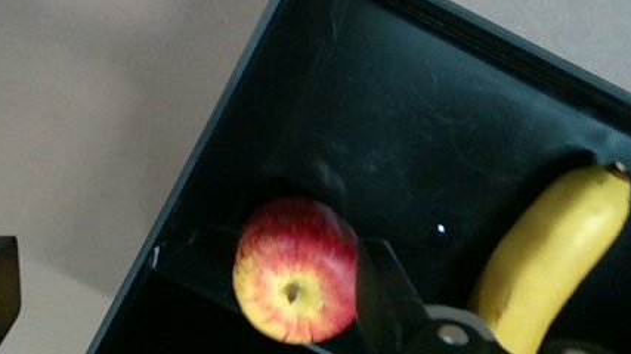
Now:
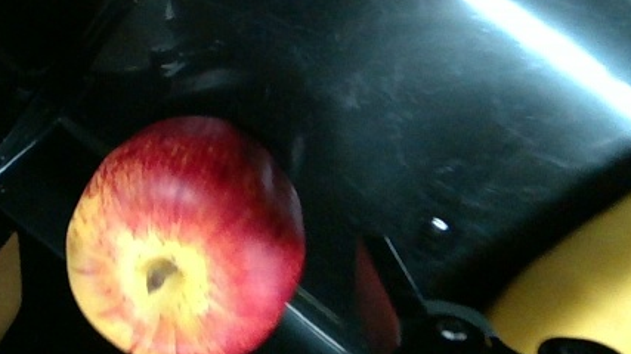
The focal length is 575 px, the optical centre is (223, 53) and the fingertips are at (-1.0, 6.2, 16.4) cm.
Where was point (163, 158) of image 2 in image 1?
[281, 229]
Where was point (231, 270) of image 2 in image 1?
[331, 282]
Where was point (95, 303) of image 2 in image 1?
[261, 316]
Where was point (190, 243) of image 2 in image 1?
[307, 272]
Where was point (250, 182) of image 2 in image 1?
[330, 231]
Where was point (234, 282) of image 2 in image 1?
[334, 288]
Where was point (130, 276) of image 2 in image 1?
[278, 297]
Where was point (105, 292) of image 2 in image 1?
[266, 308]
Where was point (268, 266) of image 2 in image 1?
[350, 275]
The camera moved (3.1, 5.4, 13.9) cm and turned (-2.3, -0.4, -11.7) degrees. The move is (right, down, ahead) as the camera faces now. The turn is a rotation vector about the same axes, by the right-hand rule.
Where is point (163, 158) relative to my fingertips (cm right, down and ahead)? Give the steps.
Match in image 1: (281, 229)
Lens distortion: small
Without the rotation = (281, 229) rotated by (2.3, 0.4, 11.7) degrees = (250, 213)
Shift in x = 250 - 163 = 87 px
Pixels from centre = 250 - 223 = 27 px
Depth = (focal length * move right - pixels from centre * move ahead) / shift = (575 * 3.1 - 27 * 13.9) / 87 = (1782.5 - 375.3) / 87 = 1407.2 / 87 = 16.2 cm
Right of the camera = (x - centre x) * depth / focal length = (163 - 223) * 16.2 / 575 = -1.7 cm
Down from the camera = (y - centre y) * depth / focal length = (158 - 53) * 16.2 / 575 = 3.0 cm
Offset = (right, down, depth) - fingertips = (-1.7, 3.0, 16.2) - (-1.0, 6.2, 16.4) = (-0.7, -3.2, -0.2) cm
Between the fingers? no
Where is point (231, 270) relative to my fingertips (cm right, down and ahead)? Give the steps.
Match in image 1: (331, 282)
Lens distortion: small
Without the rotation = (331, 282) rotated by (2.3, 0.4, 11.7) degrees = (288, 273)
Shift in x = 288 - 231 = 57 px
Pixels from centre = 288 - 223 = 65 px
Depth = (focal length * move right - pixels from centre * move ahead) / shift = (575 * 3.1 - 65 * 13.9) / 57 = (1782.5 - 903.5) / 57 = 879 / 57 = 15.4 cm
Right of the camera = (x - centre x) * depth / focal length = (231 - 223) * 15.4 / 575 = 0.2 cm
Down from the camera = (y - centre y) * depth / focal length = (270 - 53) * 15.4 / 575 = 5.8 cm
Offset = (right, down, depth) - fingertips = (0.2, 5.8, 15.4) - (-1.0, 6.2, 16.4) = (1.2, -0.4, -1.0) cm
Between the fingers? yes
